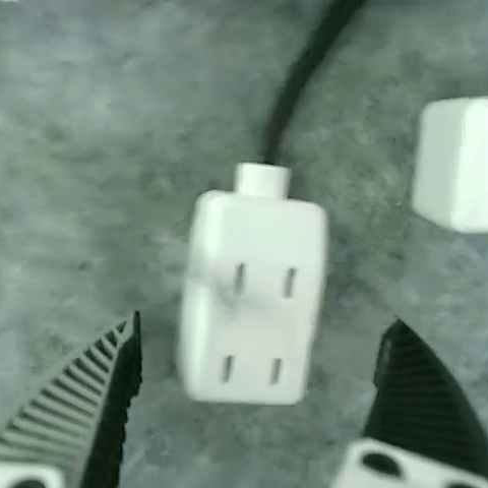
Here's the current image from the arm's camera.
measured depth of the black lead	11.5 centimetres.
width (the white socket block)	3.6 centimetres.
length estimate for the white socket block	5.9 centimetres.
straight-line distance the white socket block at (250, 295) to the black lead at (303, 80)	5.5 centimetres.
